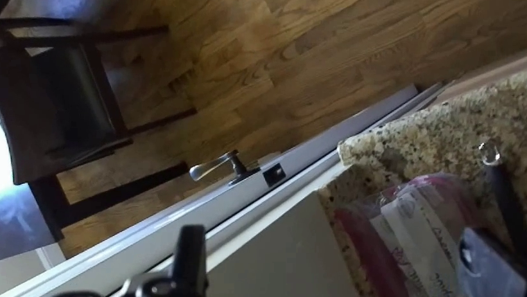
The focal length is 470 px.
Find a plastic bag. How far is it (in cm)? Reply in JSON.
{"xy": [402, 224], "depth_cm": 59.5}
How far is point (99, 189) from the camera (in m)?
2.65
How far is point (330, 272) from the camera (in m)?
0.61
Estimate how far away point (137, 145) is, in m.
2.35
